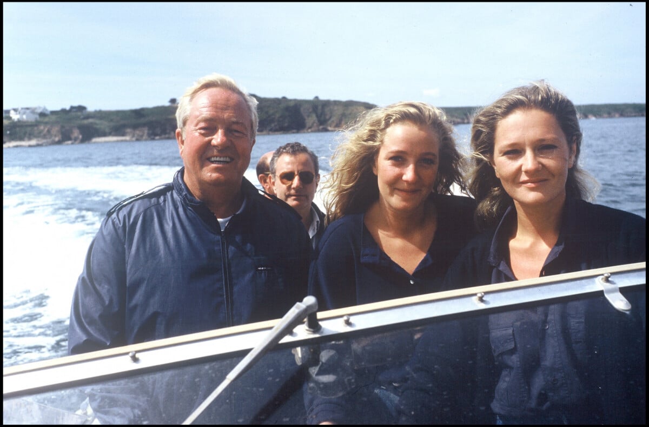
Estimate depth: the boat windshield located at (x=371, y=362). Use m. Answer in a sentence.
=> From the viewpoint of this photo, the boat windshield located at (x=371, y=362) is 1.47 m away.
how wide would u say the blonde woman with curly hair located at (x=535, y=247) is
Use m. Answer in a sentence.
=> Side to side, the width of the blonde woman with curly hair located at (x=535, y=247) is about 0.47 m.
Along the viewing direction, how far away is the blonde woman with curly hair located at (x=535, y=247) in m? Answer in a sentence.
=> The distance from the camera to the blonde woman with curly hair located at (x=535, y=247) is 1.76 m.
